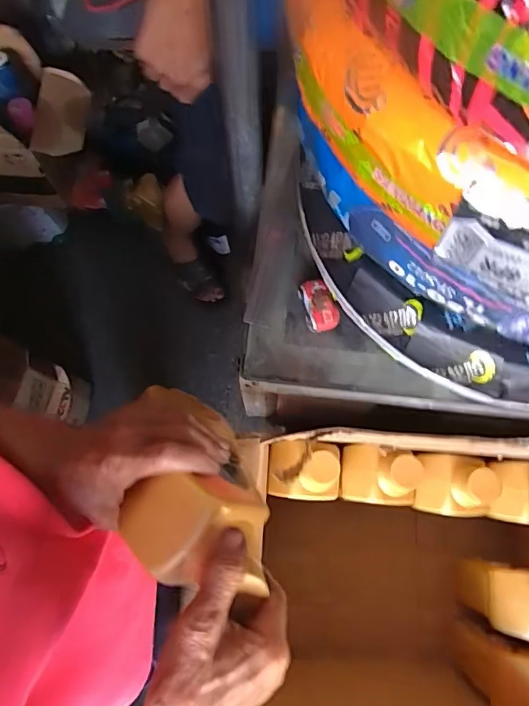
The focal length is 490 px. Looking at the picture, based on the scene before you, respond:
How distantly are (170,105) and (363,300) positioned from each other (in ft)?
3.621

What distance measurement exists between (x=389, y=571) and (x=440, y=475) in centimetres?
22.5

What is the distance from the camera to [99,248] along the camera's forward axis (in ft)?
4.939

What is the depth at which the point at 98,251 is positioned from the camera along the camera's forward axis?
1511 mm

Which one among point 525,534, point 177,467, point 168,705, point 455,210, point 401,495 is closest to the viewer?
point 455,210

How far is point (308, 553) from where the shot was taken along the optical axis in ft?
2.553

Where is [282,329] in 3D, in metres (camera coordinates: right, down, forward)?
(0.017, -0.021, 0.454)

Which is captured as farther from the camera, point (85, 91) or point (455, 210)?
point (85, 91)

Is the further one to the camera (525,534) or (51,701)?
(525,534)

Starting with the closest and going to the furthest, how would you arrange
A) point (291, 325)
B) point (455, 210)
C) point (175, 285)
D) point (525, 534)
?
point (455, 210) → point (291, 325) → point (525, 534) → point (175, 285)

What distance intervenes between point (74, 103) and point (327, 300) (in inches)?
38.67

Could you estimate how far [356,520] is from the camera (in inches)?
31.85

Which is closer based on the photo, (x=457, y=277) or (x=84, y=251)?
(x=457, y=277)

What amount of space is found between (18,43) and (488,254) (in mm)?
1219

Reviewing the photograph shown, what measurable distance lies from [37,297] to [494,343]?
1459mm

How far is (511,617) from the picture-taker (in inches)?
23.38

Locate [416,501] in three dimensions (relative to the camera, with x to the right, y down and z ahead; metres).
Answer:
(0.195, 0.191, 0.636)

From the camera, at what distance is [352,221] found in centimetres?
33.8

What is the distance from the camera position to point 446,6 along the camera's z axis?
0.154 m

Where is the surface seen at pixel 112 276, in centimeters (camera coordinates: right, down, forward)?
(-45.7, -22.9, 148.3)

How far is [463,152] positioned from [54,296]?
4.926 feet

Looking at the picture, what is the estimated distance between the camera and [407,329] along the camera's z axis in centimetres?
37.3

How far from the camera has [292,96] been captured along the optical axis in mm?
390
